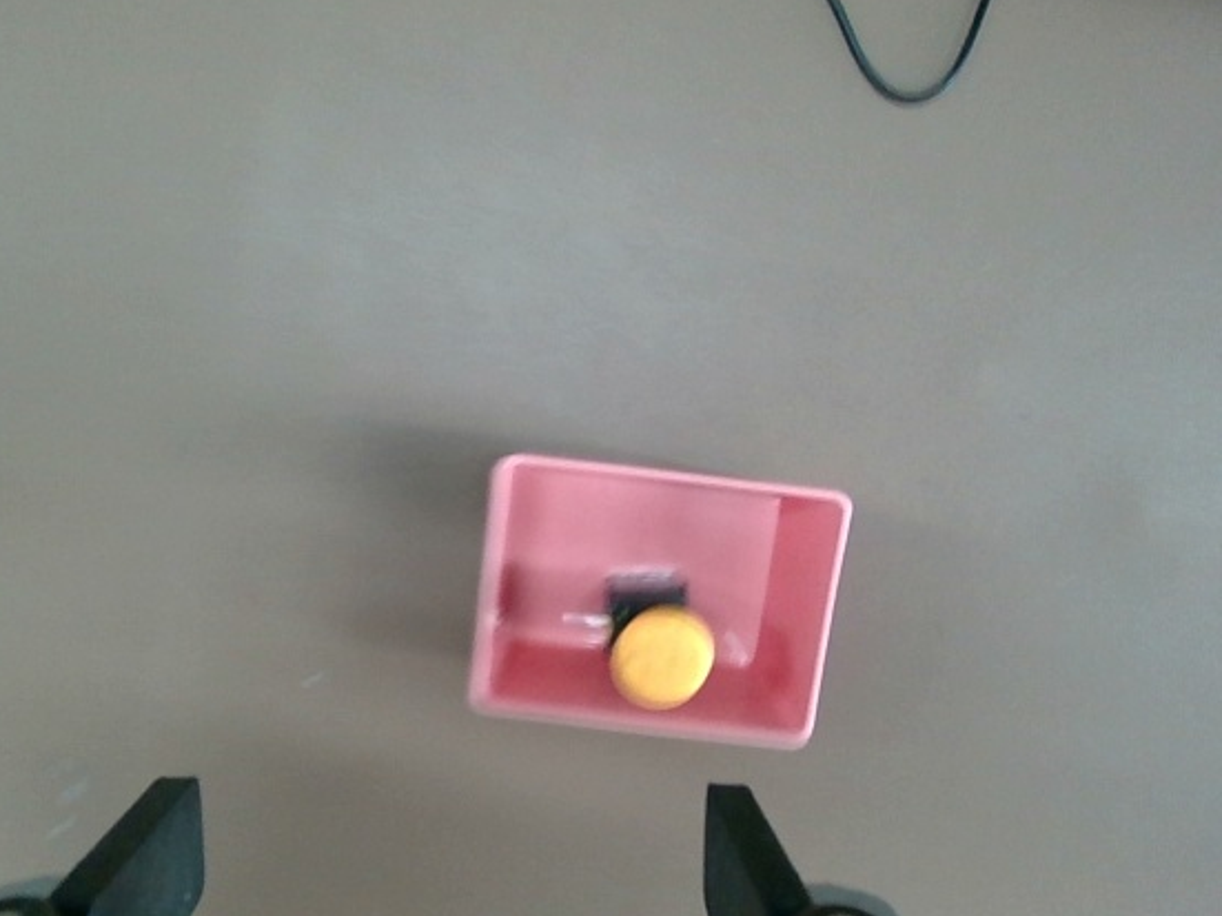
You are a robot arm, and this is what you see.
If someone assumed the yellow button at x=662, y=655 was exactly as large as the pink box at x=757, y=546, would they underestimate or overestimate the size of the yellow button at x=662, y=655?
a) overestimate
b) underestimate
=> a
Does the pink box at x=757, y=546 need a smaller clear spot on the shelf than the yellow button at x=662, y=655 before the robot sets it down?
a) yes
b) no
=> b
